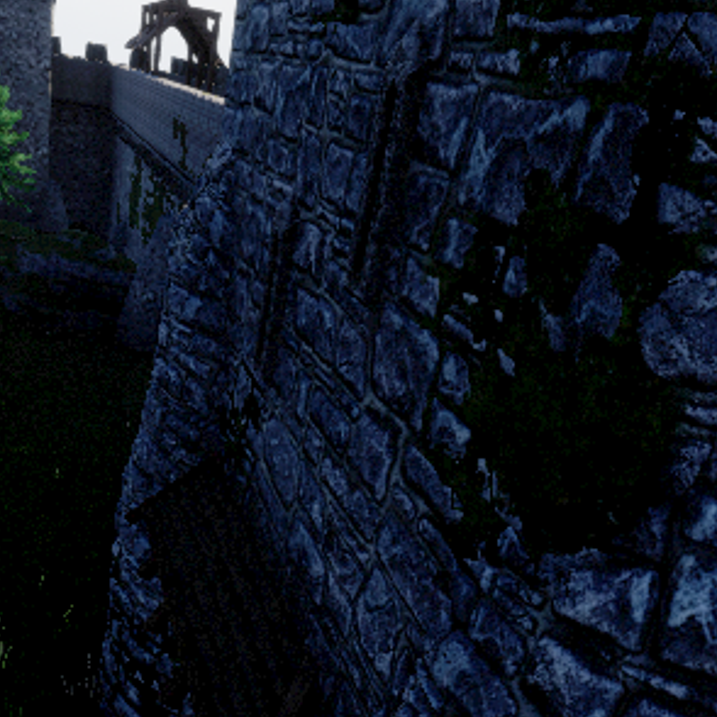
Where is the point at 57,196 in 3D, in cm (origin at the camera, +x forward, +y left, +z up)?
(4983, 1949, 1019)

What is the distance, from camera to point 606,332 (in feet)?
13.9

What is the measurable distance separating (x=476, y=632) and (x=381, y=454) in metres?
1.95

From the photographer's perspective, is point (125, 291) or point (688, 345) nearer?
point (688, 345)

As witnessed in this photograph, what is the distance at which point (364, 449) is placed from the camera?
22.3 ft

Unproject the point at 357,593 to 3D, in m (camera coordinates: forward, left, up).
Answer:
(6.74, 0.03, -2.11)

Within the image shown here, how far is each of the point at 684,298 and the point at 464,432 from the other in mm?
1846

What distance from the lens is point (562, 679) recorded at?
4.24m

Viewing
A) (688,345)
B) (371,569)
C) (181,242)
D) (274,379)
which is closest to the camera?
(688,345)

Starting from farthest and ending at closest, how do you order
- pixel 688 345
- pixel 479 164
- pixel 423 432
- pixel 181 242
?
pixel 181 242 → pixel 423 432 → pixel 479 164 → pixel 688 345

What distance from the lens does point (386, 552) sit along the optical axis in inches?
248

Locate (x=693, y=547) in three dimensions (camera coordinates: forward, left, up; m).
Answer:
(4.02, -1.66, -0.97)

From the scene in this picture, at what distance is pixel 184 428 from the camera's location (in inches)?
462

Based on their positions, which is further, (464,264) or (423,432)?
(423,432)

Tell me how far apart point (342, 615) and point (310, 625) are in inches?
33.3

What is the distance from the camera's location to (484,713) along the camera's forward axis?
4693 millimetres

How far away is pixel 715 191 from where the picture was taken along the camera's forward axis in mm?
3788

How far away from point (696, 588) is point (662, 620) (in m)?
0.23

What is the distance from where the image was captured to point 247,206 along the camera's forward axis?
1053 cm

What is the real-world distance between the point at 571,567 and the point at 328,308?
4.02 metres

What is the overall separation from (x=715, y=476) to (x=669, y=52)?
206 cm

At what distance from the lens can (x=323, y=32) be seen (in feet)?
27.1

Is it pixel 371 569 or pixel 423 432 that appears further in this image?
pixel 371 569
